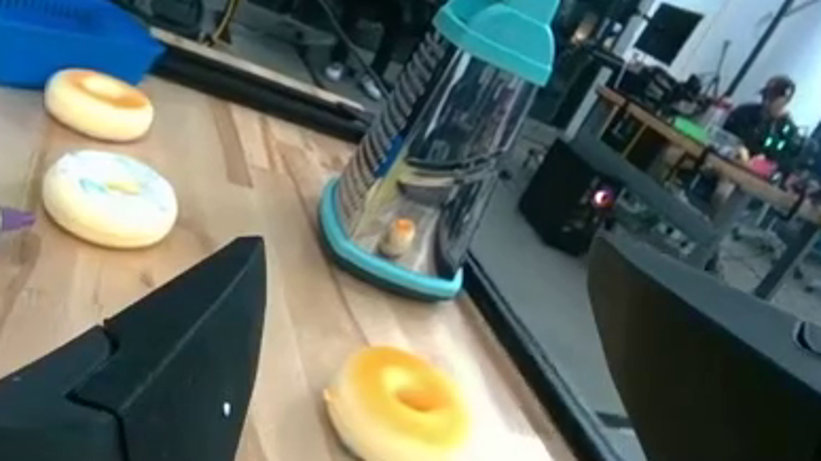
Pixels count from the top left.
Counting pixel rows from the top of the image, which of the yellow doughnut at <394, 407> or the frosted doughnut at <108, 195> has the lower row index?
the frosted doughnut

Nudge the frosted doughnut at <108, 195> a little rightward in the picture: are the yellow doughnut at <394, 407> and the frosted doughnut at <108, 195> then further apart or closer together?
closer together

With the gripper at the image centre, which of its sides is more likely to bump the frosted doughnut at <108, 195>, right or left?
left

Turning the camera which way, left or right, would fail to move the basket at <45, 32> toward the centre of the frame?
right

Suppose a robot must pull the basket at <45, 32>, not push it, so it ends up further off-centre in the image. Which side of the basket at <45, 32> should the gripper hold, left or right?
left

